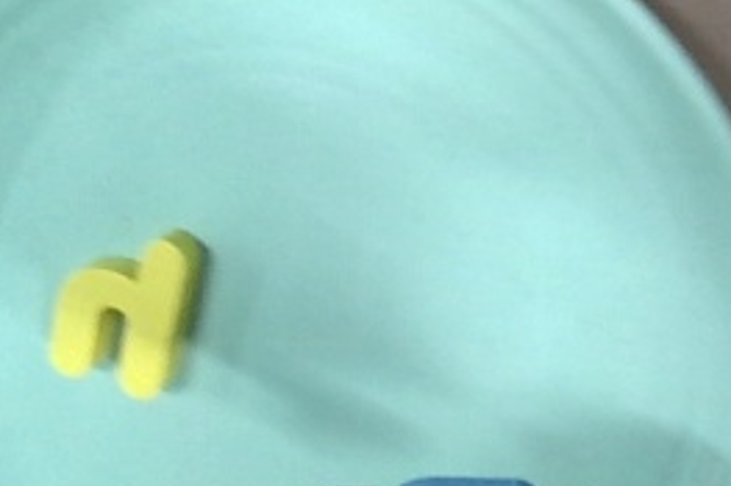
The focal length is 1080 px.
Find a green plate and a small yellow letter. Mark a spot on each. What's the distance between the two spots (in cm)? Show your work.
Green plate: pixel (270, 37), depth ≈ 19.2 cm
Small yellow letter: pixel (154, 292), depth ≈ 19.8 cm
Offset in the image plane ≈ 5.2 cm
Depth offset = 19.8 - 19.2 = 0.6 cm
Total distance = √(offset in the image plane² + depth offset²) = √(5.2² + 0.6²) = 5.2 cm
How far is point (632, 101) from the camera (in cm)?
17.8
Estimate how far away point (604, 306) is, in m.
0.198
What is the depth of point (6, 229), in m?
0.206
